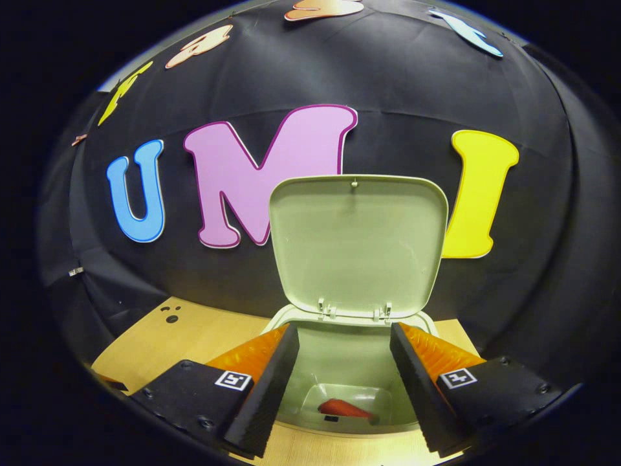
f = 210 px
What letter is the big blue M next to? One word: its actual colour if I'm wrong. Purple
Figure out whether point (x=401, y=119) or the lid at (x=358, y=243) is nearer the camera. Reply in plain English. Between the lid at (x=358, y=243) and point (x=401, y=119), the one that comes first in depth is the lid at (x=358, y=243).
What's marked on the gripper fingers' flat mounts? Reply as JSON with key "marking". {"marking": "black and white square tags"}
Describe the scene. A two-fingered gripper with orange parts reaches toward an open pale green container on a light wooden surface, with a red object inside it. Behind it, a black cloth backdrop is decorated with large colourful letters.
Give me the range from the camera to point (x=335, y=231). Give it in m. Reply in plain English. In camera coordinates, point (x=335, y=231) has a depth of 0.215 meters.
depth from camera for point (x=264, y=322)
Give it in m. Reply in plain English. Seen from the camera, point (x=264, y=322) lies at a depth of 0.599 meters.
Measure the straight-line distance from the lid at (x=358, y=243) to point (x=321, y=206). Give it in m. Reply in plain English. Straight-line distance, the lid at (x=358, y=243) to point (x=321, y=206): 0.058 meters.
